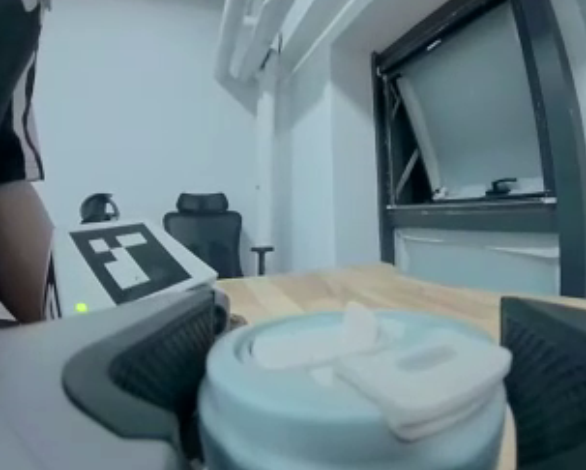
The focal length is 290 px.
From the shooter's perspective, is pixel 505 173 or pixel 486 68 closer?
pixel 486 68

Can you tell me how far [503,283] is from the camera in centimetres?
88.8

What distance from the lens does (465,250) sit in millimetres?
1040

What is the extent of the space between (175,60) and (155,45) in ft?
0.694

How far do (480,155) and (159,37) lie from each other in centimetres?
248.1

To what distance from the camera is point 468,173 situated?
118.5 centimetres

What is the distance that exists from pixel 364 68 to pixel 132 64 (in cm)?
181.6

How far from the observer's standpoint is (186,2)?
197.5cm

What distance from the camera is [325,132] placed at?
1383mm

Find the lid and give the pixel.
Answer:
(345,426)

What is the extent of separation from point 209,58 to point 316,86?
121.7 centimetres

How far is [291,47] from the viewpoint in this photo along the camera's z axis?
1672mm

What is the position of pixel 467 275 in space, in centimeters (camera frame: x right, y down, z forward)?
(68.0, 19.2, 105.3)

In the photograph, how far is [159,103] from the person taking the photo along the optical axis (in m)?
2.047

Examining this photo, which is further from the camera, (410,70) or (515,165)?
(410,70)

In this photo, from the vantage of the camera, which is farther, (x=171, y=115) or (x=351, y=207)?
(x=171, y=115)

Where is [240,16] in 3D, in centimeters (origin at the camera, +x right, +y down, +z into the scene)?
(-33.9, -115.6, 131.0)

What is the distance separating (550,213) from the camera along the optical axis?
0.636 meters
